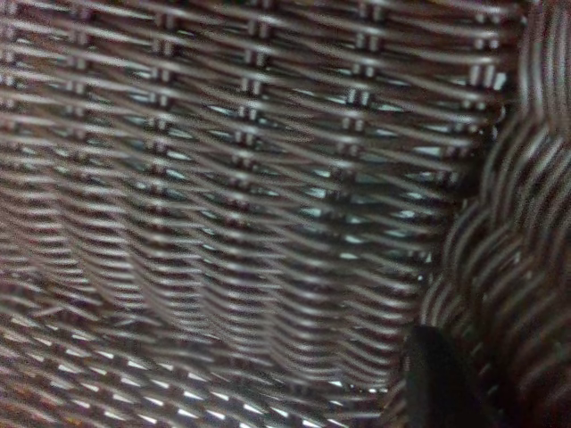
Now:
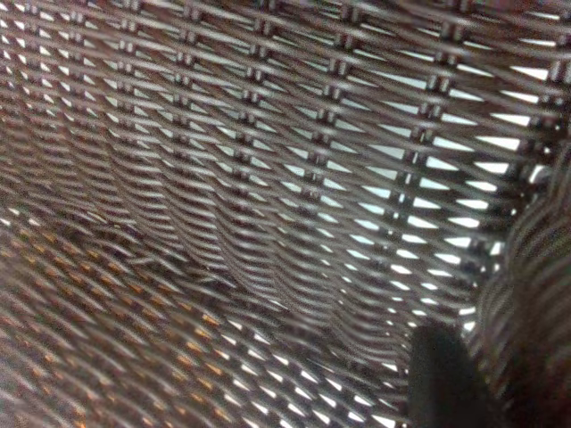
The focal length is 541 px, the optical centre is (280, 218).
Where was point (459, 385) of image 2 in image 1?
on the gripper
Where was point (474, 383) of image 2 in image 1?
on the gripper
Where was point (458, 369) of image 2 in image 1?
on the gripper
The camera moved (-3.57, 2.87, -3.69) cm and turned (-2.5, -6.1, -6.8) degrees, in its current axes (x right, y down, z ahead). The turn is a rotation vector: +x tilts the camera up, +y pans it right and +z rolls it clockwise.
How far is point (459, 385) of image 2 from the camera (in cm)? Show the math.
Same point in image 1: it moves with the camera, so can't triangulate
Depth by eye ≈ 9.6 cm
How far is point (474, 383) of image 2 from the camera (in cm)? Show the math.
Same point in image 1: it moves with the camera, so can't triangulate
Depth by eye ≈ 9.7 cm
